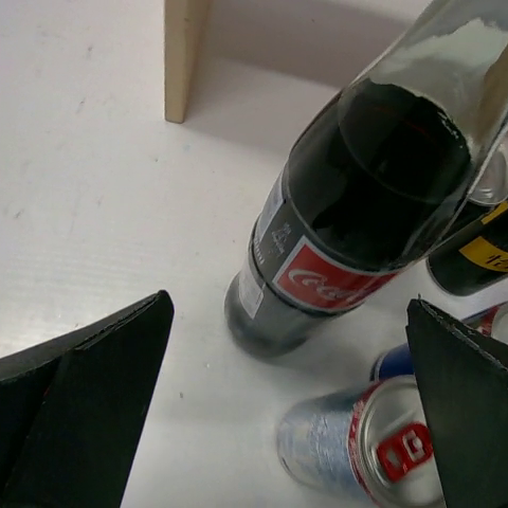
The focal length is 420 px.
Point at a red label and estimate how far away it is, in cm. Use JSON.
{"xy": [311, 279], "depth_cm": 15.7}
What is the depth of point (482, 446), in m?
0.09
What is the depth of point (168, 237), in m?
0.30
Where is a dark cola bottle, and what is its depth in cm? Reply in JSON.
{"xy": [375, 180], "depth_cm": 11.7}
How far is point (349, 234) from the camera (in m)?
0.13
